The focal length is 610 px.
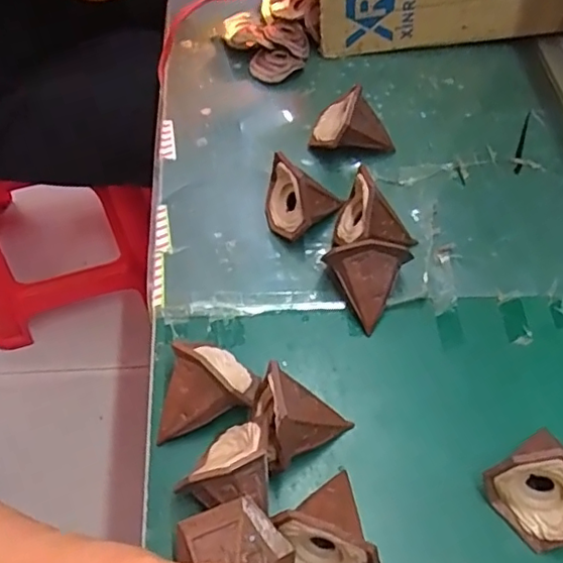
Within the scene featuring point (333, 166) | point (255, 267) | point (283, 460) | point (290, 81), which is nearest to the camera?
point (283, 460)

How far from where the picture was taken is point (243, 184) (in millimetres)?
527

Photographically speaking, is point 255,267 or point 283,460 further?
point 255,267

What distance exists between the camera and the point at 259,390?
0.404 m

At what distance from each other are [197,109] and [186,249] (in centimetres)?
16.4

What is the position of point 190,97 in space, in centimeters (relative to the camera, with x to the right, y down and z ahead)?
(-8.8, -17.7, 57.8)

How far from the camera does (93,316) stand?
4.059ft

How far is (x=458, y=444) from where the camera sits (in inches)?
16.24

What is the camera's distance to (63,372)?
119.3 centimetres

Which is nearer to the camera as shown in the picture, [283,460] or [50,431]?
[283,460]

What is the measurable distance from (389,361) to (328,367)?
4.6 cm

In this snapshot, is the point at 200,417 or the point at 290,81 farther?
the point at 290,81

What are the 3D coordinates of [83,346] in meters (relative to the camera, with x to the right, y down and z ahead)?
(-0.394, 0.129, 1.214)

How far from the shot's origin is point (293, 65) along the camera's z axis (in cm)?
59.4

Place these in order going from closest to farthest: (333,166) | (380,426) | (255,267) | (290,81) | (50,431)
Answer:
(380,426)
(255,267)
(333,166)
(290,81)
(50,431)

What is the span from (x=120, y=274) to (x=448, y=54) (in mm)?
726

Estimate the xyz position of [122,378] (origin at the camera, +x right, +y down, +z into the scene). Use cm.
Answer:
(-30.8, 18.8, 118.4)

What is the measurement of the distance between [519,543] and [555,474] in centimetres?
5.3

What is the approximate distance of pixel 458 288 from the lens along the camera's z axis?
0.472 metres

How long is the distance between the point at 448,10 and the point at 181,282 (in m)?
0.383

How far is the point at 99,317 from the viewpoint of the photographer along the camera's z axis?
1236mm

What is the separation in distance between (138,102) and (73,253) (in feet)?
2.921

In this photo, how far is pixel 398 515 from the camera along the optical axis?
0.385 m
